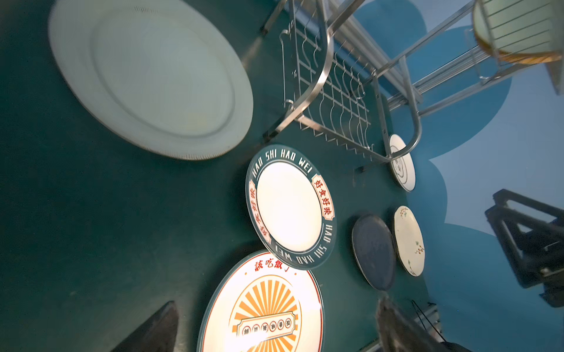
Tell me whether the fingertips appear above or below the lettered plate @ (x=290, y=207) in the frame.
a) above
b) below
b) below
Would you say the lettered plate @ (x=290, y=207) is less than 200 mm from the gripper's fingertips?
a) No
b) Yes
a) No
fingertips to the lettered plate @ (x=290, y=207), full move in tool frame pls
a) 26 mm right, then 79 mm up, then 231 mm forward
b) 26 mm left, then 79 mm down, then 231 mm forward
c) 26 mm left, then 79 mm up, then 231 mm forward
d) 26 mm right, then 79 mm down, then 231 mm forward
d) 26 mm right, then 79 mm down, then 231 mm forward
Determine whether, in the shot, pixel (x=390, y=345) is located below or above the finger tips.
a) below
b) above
a) below
